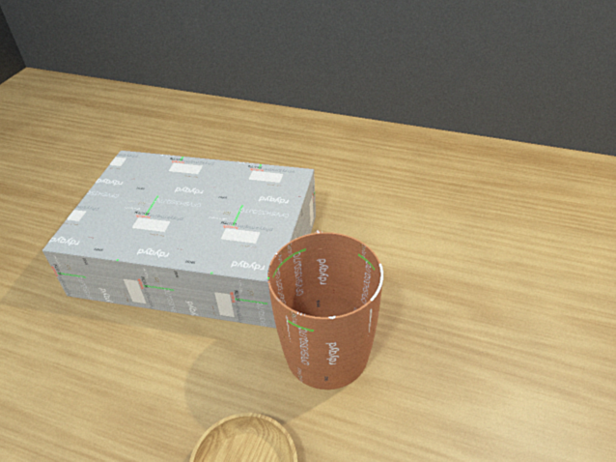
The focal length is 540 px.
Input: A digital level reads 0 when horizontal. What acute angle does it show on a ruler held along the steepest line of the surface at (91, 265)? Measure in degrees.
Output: Approx. 90 deg
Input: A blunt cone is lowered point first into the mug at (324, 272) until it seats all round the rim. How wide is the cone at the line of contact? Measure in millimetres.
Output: Approx. 97 millimeters
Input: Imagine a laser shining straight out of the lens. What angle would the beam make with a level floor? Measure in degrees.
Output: Approx. 44 deg
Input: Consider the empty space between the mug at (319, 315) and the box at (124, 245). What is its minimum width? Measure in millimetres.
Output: Approx. 7 millimeters
